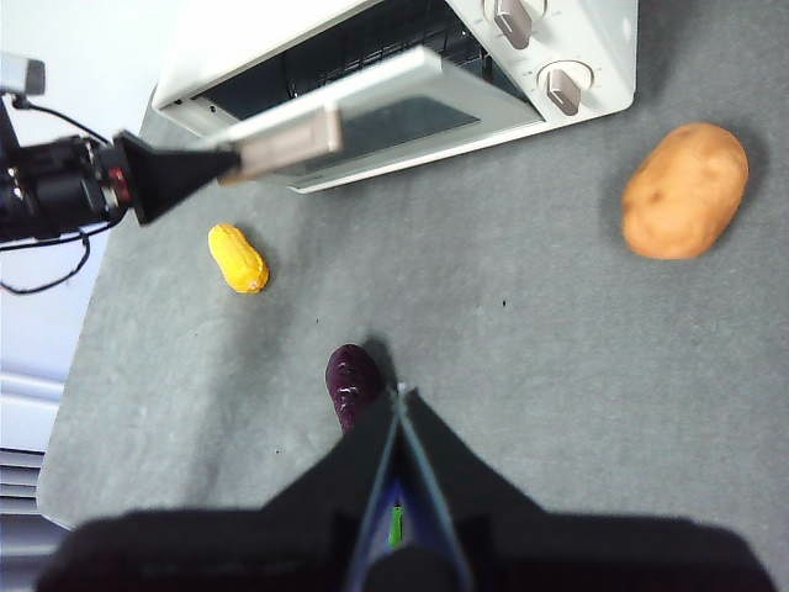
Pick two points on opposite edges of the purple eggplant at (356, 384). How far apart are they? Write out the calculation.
True size ≈ 5.0 cm
Edge pixels: (329, 394), (382, 375)
Size in the image = √((382 - 329)² + (394 - 375)²) = 56 px
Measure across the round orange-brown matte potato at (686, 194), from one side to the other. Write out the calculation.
True size ≈ 6.5 cm
Edge pixels: (643, 162), (727, 226)
Size in the image = √((727 - 643)² + (226 - 162)²) = 106 px
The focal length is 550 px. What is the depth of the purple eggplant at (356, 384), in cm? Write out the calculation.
Distance from the camera = focal length × true size / size in the image = 550 × 5.0 / 56 = 49.1 cm
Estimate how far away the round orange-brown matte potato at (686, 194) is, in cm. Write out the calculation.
Distance from the camera = focal length × true size / size in the image = 550 × 6.5 / 106 = 33.7 cm
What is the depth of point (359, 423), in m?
0.109
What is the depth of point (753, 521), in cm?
31.2
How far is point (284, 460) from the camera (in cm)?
54.7
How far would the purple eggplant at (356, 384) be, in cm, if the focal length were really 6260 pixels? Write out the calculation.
Distance from the camera = focal length × true size / size in the image = 6260 × 5.0 / 56 = 558.9 cm
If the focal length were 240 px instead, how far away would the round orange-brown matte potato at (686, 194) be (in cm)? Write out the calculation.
Distance from the camera = focal length × true size / size in the image = 240 × 6.5 / 106 = 14.7 cm
